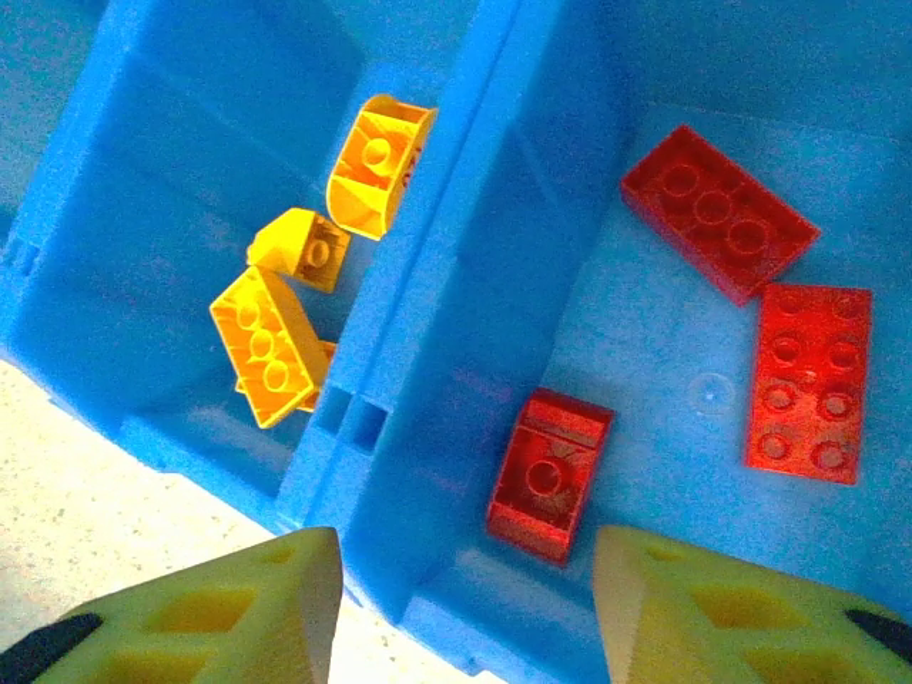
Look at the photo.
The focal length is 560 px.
### In the picture, would the red lego @ (727, 224) be moved right or left to get to the yellow lego @ (375, 164)?
a) right
b) left
b)

### Which vertical image direction gets the gripper lined up with the red lego @ (727, 224)?
a) down
b) up
b)

